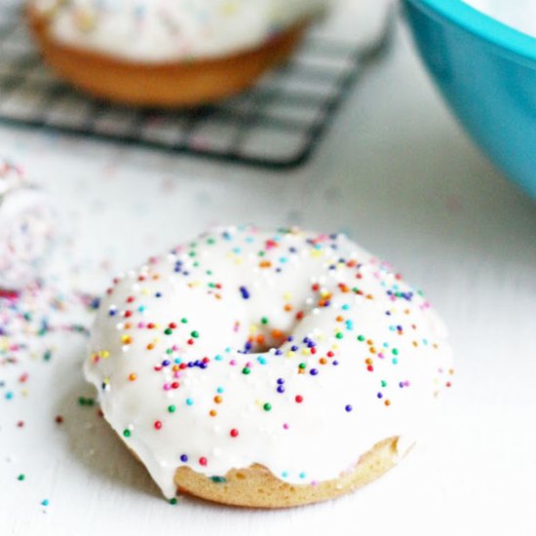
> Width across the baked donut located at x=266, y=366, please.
8.2cm
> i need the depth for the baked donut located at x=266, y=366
31.0cm
